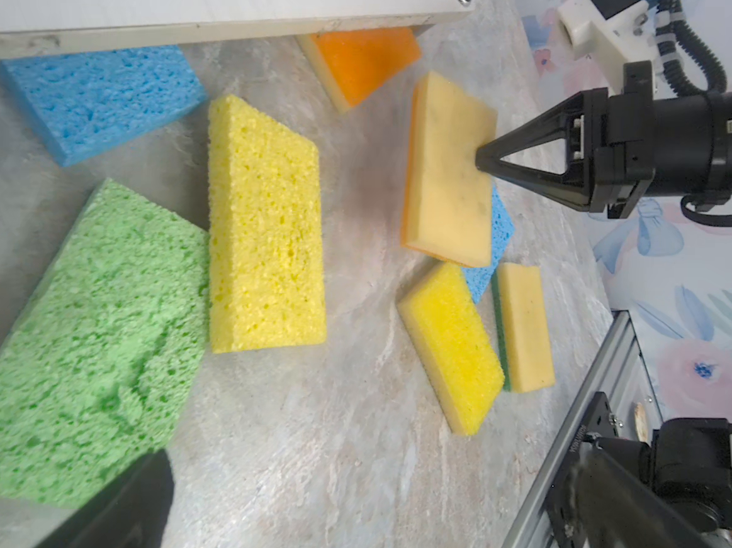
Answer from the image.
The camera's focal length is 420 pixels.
Operator: What's the distance to the blue sponge at (x=95, y=100) from the camera position? Roughly is fine.
Robot: 8 in
Operator: How long is the yellow sponge at (x=267, y=249), as best you can tell? Roughly is fine.
Robot: 5 in
Operator: Guess how far the yellow sponge at (x=267, y=249) is from the lens. Roughly is fine.
Robot: 9 in
